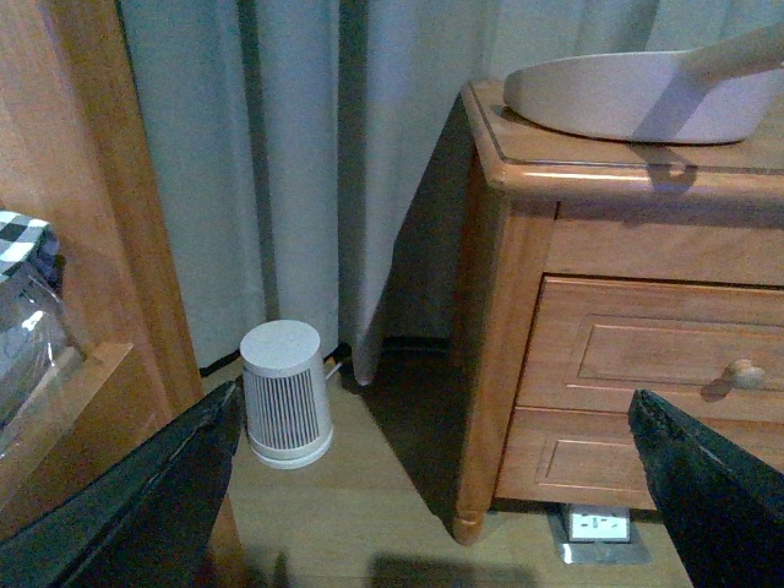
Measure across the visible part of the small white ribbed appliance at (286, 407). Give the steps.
Real size ≈ 23.0 cm
Edges: (275, 320), (295, 468)
Size in pixels = √((295 − 275)² + (468 − 320)²) = 149 px
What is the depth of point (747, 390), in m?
0.449
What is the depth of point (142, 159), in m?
0.333
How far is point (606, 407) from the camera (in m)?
0.475
